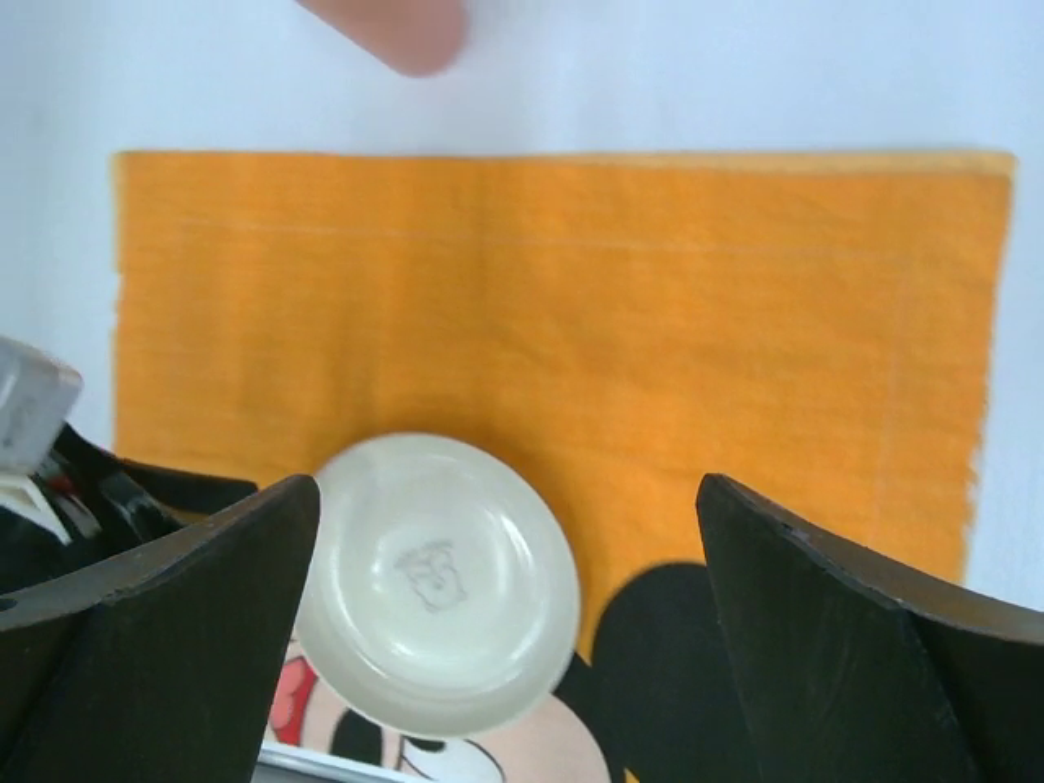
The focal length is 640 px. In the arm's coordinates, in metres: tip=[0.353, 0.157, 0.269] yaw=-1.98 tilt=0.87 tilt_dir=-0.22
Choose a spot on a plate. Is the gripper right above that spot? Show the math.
Plate: pixel (441, 612)
Spot straight below the gripper: (599, 419)
Offset right in the image ≈ -0.103 m
Offset up in the image ≈ -0.130 m
Image right, in the arm's axes = (cos(yaw), sin(yaw)) = (cos(-1.98), sin(-1.98)) = (-0.398, -0.917)
Image up, in the arm's axes = (-sin(yaw), cos(yaw)) = (0.917, -0.398)
Move = offset right × image right + offset up × image up = -0.103 × (-0.398, -0.917) + (-0.130) × (0.917, -0.398) = (-0.078, 0.146) m
New position = tip + move = (0.353, 0.157) + (-0.078, 0.146) = (0.275, 0.303) m
Length of the move = √((-0.078)² + 0.146²) = 0.166 m
Lined up (within 0.02 m)? 0.166 ≥ 0.02, so no
